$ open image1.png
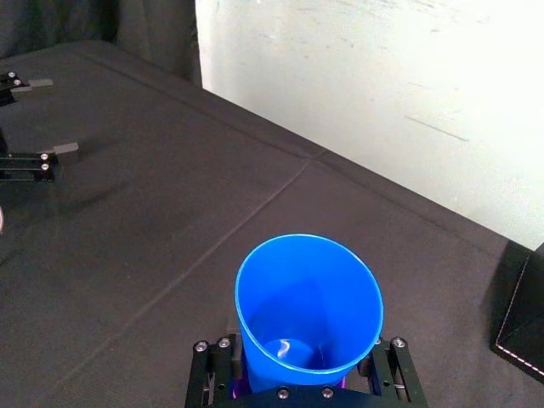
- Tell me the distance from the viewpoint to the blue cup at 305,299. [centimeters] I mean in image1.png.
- 17.8 cm
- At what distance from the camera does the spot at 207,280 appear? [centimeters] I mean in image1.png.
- 32.2 cm
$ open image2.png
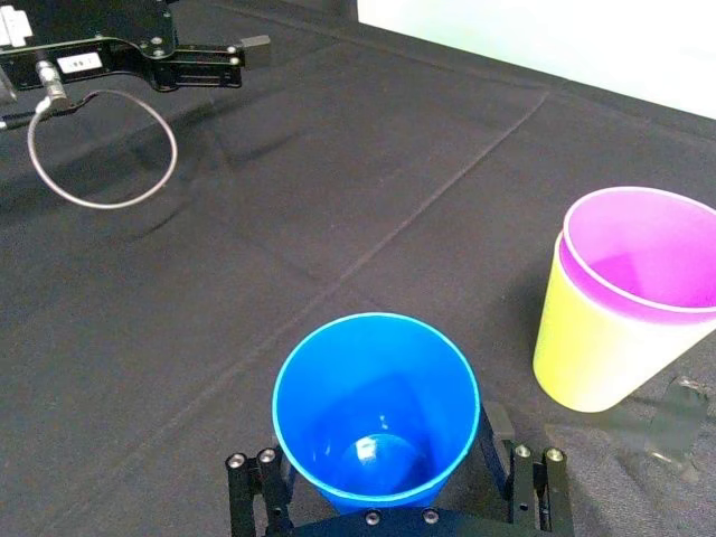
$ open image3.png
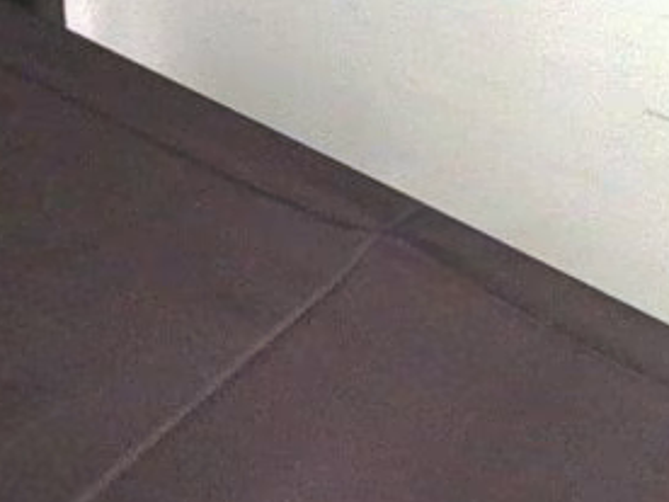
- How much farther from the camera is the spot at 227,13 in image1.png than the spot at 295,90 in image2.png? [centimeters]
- 34.1 cm
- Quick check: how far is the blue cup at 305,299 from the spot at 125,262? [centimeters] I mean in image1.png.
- 22.4 cm
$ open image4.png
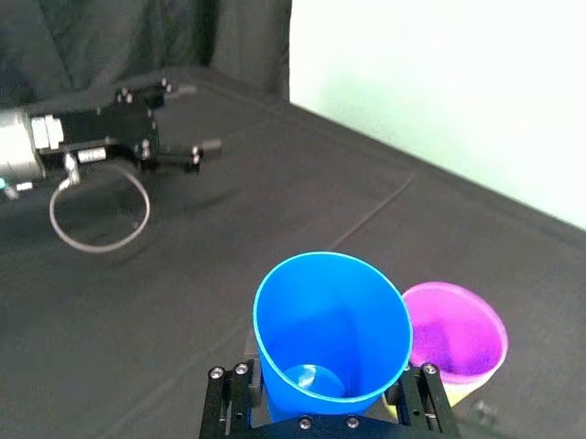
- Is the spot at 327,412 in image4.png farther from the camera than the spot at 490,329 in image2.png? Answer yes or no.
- no
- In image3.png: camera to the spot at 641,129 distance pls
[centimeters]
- 69.1 cm
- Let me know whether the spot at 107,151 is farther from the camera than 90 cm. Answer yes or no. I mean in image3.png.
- no
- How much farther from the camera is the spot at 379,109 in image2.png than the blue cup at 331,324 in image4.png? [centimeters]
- 24.5 cm
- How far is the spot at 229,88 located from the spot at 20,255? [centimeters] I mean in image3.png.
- 52.0 cm
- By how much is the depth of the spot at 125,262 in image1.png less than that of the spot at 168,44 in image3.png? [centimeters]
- 61.5 cm
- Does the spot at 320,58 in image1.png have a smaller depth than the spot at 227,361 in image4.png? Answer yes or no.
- no
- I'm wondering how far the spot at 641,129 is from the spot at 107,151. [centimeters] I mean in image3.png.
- 38.1 cm
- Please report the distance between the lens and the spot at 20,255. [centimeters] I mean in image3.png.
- 42.7 cm
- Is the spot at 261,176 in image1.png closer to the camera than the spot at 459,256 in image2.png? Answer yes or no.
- no
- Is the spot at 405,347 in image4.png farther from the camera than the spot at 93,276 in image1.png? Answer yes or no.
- no
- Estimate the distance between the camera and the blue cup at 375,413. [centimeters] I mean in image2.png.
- 19.5 cm
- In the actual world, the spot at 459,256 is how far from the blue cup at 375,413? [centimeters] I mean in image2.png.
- 13.0 cm
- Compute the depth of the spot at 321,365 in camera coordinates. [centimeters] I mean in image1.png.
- 18.5 cm
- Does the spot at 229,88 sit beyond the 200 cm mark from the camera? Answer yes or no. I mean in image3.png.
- no
